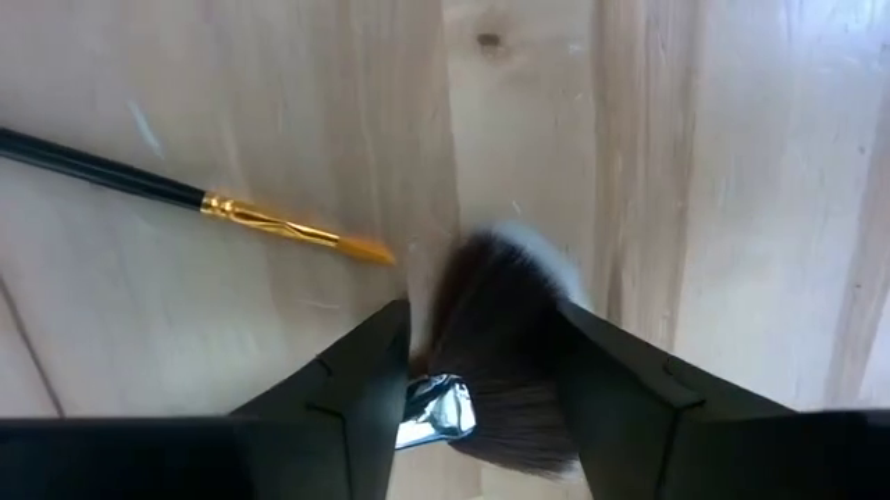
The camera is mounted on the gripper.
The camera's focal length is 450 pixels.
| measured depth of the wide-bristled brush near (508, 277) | 104 mm |
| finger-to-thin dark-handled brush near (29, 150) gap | 95 mm |
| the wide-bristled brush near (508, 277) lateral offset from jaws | right 5 mm |
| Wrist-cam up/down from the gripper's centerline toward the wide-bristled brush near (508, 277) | up |
